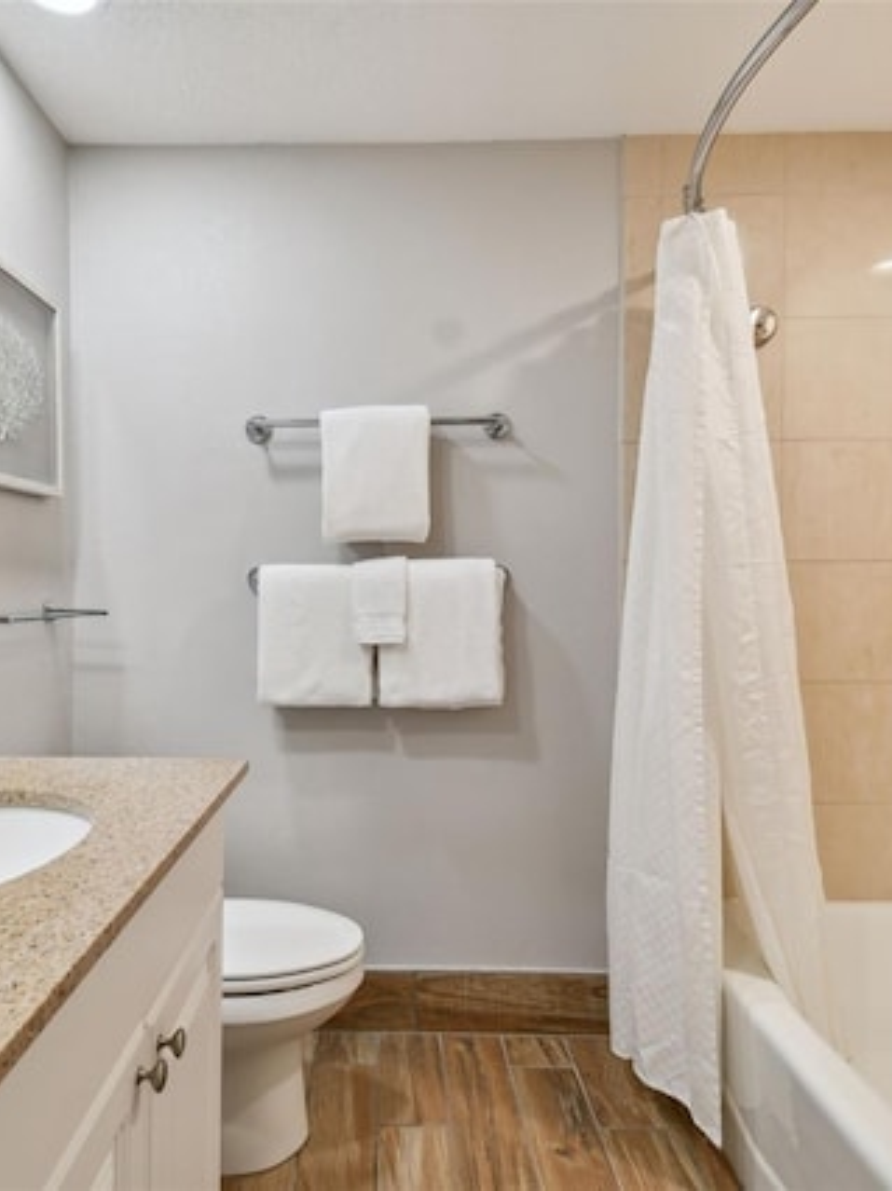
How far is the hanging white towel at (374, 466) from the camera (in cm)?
186.9
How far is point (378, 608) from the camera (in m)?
1.867
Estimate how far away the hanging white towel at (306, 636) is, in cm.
190.9
